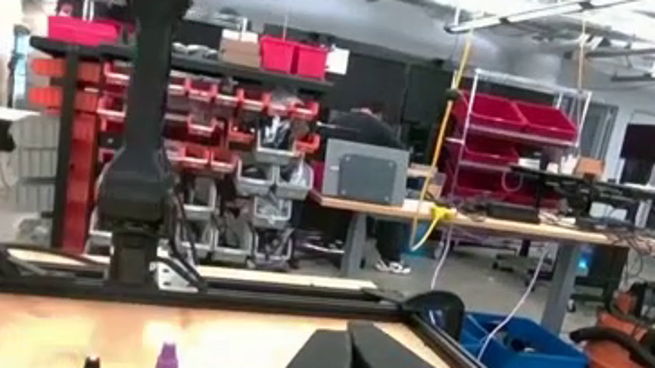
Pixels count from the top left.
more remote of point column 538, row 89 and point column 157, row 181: point column 538, row 89
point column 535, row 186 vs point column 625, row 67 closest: point column 535, row 186
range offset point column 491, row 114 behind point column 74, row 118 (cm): 160
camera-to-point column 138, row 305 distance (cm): 67
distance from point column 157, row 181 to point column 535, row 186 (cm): 353
